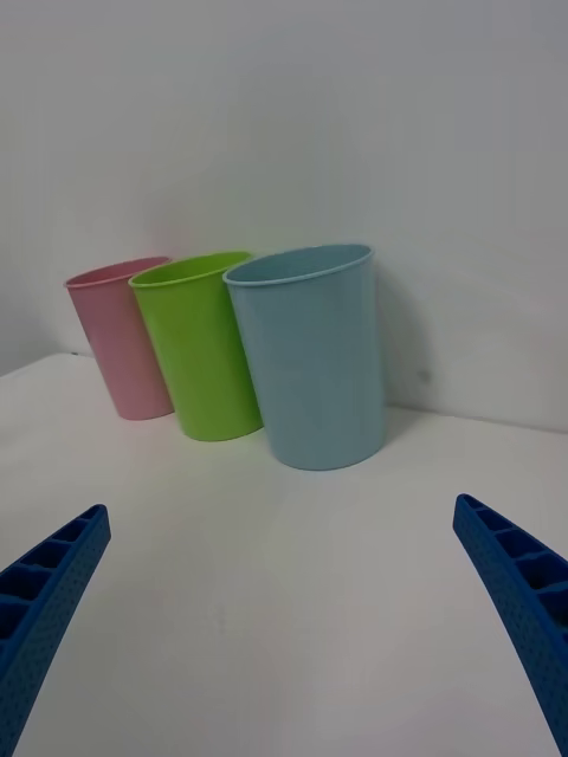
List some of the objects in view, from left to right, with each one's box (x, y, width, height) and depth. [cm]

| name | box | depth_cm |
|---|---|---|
| pink plastic cup | [65, 257, 108, 163] | 64.8 |
| green plastic cup | [129, 252, 134, 189] | 54.6 |
| light blue plastic cup | [224, 245, 161, 225] | 44.9 |

